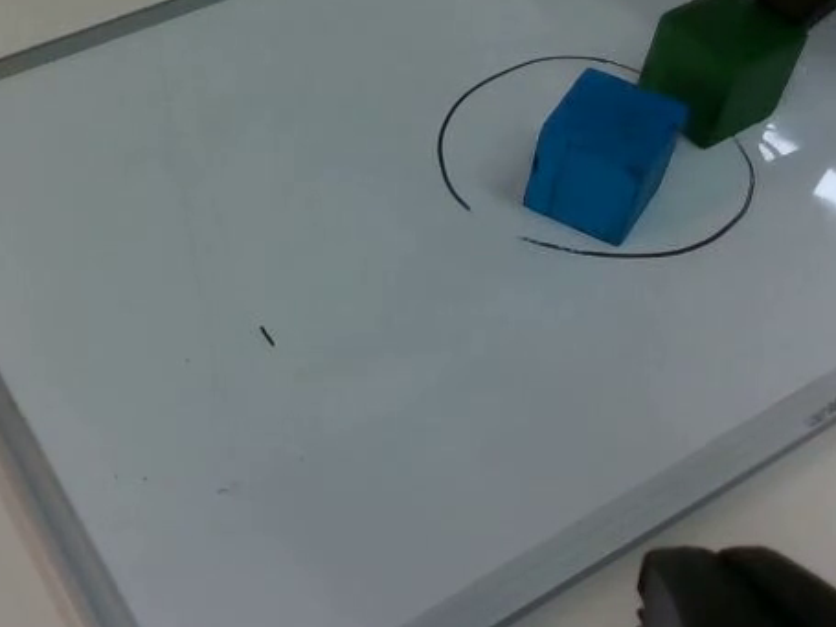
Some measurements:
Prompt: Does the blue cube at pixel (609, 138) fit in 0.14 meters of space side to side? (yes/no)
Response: Yes.

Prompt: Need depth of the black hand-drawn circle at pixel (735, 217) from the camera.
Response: It's 53 centimeters away.

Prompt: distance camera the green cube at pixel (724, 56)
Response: It's roughly 51 centimeters from the lens.

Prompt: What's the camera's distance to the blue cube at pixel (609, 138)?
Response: Estimated at 49 centimeters.

